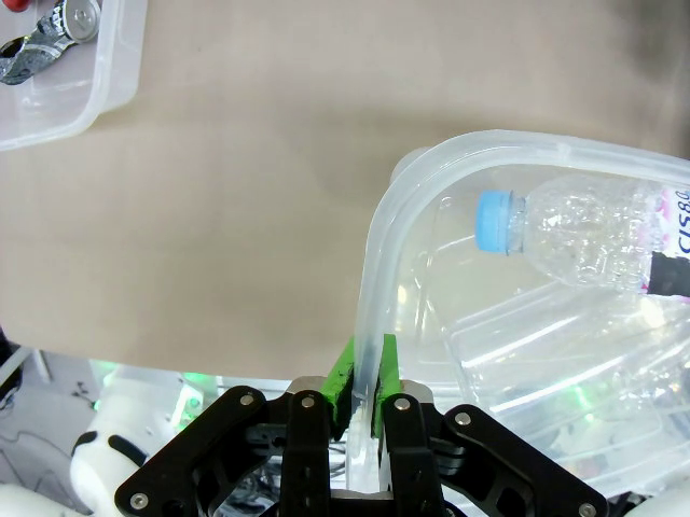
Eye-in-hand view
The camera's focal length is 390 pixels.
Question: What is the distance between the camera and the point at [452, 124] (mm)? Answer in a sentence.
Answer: I'd say 322 millimeters.

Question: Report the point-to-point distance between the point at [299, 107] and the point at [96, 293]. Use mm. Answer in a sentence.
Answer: The distance is about 294 millimeters.

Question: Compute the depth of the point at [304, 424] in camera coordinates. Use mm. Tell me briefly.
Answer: Roughly 99 millimeters.

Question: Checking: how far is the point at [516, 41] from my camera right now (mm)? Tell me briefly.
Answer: Roughly 291 millimeters from the viewpoint.

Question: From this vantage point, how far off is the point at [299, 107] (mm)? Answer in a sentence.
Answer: The depth is 312 millimeters.

